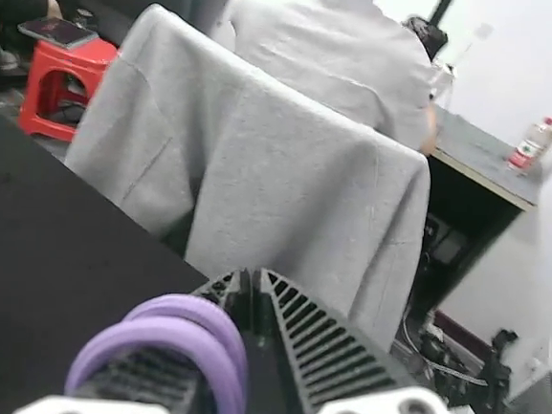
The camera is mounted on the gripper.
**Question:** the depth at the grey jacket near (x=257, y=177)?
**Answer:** 60.8 cm.

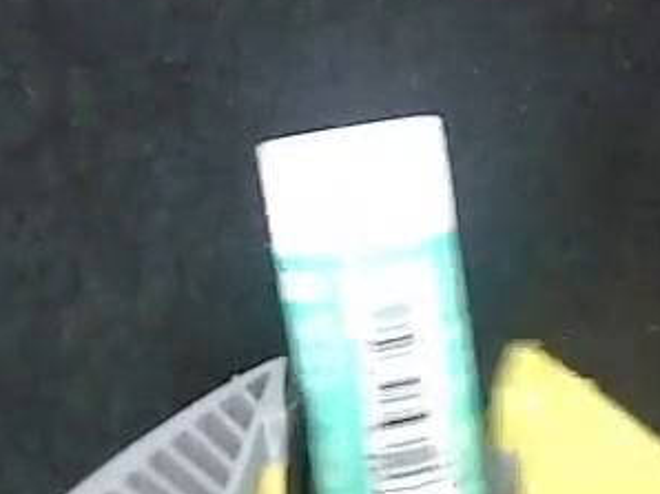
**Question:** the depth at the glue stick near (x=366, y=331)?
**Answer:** 12.4 cm.

